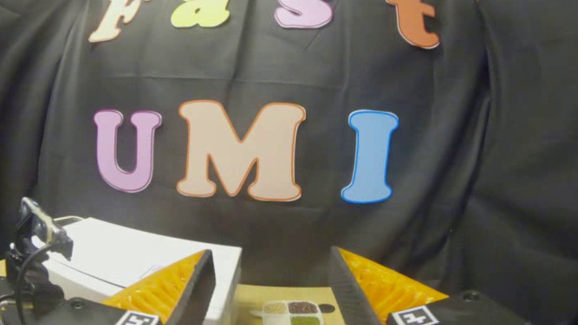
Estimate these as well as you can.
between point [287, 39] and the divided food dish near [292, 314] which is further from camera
point [287, 39]

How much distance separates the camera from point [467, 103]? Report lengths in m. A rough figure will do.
~0.69 m

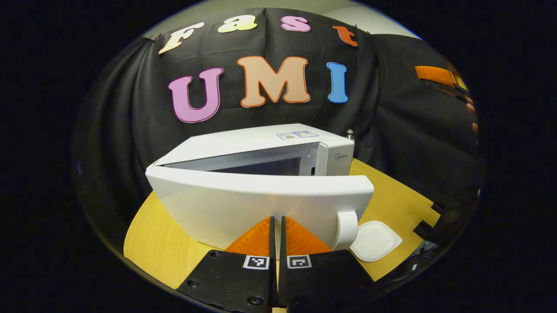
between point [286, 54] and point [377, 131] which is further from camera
point [377, 131]

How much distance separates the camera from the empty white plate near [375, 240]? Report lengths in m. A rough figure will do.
~0.22 m

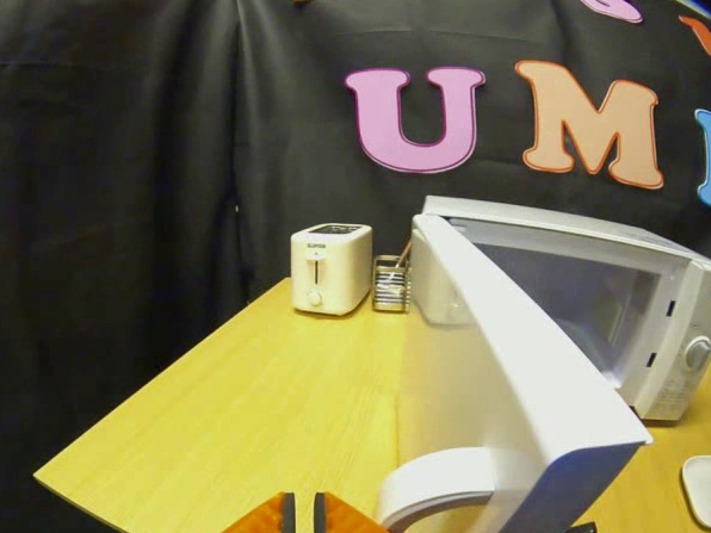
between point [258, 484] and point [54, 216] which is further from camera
point [54, 216]

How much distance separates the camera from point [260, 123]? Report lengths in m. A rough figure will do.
~0.88 m

